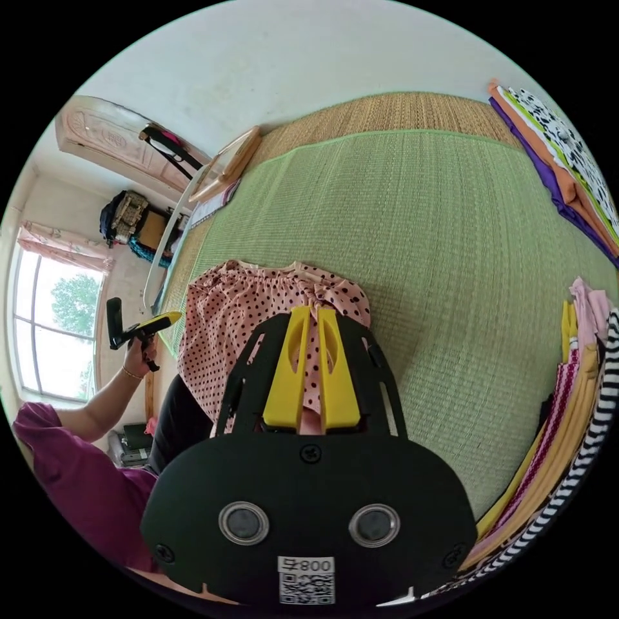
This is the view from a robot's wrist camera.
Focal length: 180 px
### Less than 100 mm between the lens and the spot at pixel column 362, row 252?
No

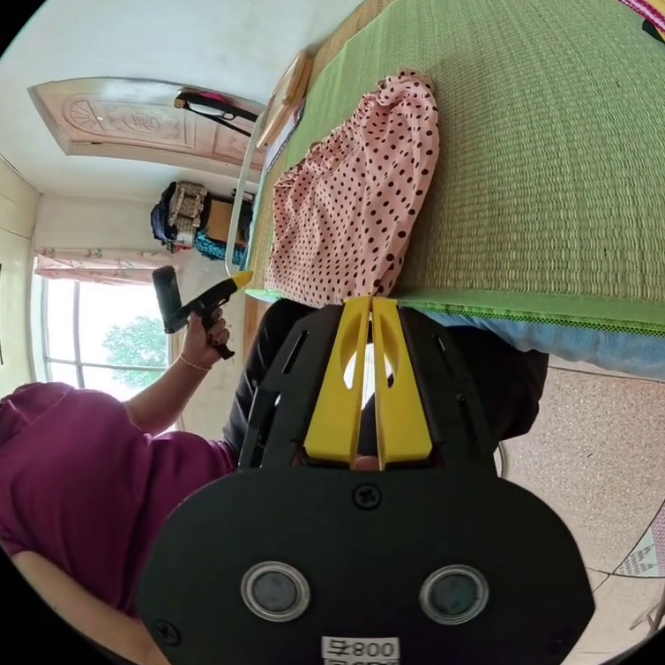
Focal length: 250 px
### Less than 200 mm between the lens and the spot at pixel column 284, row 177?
No

